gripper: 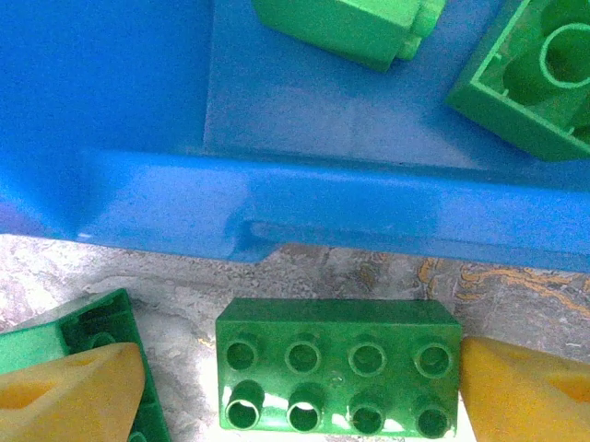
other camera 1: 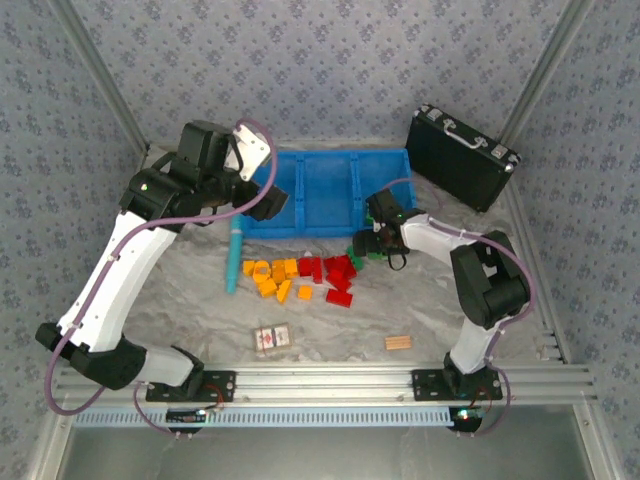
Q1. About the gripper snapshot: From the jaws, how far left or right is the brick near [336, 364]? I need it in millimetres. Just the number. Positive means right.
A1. +10

